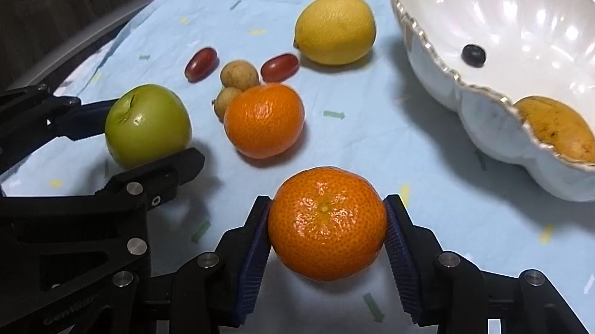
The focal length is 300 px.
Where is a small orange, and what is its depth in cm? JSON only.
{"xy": [326, 214], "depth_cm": 9.6}
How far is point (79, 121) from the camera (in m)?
0.114
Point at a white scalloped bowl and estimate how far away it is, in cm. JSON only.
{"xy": [547, 43], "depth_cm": 24.4}
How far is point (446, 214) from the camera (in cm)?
15.1
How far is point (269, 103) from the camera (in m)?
0.158
